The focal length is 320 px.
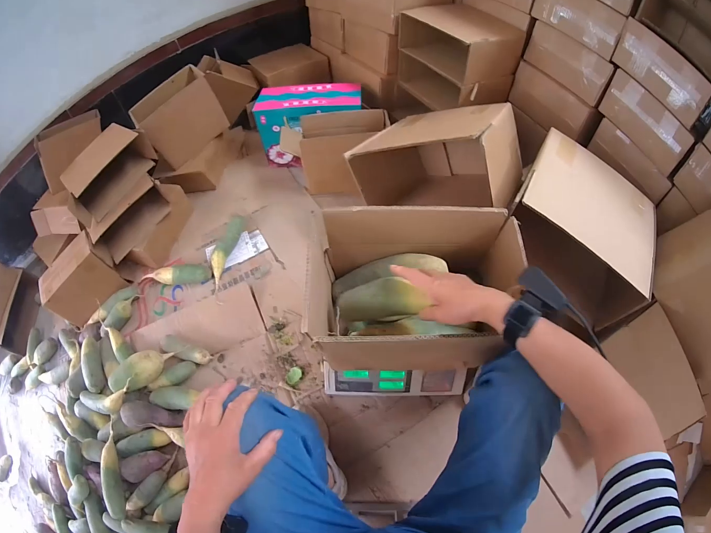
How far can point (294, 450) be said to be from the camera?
1.137 feet

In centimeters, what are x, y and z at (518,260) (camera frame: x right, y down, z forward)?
(27.7, -1.3, 50.2)

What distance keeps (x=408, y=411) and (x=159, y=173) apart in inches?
43.97

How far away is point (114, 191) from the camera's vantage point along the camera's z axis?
2.434 feet

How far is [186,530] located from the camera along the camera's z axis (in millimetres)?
216

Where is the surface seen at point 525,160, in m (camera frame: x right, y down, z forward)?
(0.457, -0.292, 0.755)

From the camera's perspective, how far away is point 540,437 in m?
0.29

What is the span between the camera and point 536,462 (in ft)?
0.96

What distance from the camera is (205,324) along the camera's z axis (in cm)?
82.3

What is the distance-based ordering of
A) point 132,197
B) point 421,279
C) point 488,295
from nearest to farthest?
point 488,295 → point 421,279 → point 132,197

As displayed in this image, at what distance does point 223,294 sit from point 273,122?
550 millimetres

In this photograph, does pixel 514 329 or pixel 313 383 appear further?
pixel 313 383

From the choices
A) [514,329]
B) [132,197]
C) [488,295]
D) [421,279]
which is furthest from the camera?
[132,197]

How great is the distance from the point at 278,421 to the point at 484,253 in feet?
1.55

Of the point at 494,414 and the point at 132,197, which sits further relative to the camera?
the point at 132,197

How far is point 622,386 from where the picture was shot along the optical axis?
0.22 meters

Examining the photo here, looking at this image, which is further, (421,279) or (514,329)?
(421,279)

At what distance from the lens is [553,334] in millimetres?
291

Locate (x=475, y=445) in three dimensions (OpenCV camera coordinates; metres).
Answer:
(0.151, 0.221, 0.337)

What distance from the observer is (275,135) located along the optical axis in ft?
3.18

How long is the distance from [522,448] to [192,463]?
1.201ft

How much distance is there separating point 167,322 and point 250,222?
40.7cm

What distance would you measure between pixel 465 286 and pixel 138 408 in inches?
31.02
